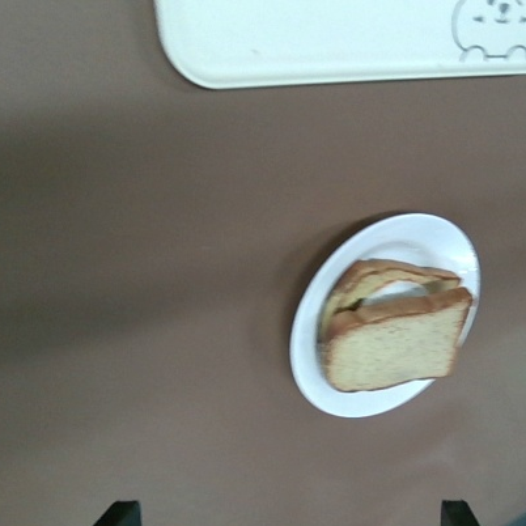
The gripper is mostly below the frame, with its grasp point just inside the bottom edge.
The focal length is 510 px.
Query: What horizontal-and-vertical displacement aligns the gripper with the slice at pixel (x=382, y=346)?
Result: 6.4 centimeters to the right, 1.0 centimeters up
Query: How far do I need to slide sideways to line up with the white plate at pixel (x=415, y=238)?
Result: 9.6 centimeters to the right
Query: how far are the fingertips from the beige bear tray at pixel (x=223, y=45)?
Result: 31.4 centimeters
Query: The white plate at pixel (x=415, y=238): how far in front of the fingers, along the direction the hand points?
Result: 32.9 centimeters
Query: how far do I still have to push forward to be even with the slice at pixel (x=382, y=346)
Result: 31.3 centimeters
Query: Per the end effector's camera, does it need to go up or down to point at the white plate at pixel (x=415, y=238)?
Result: up
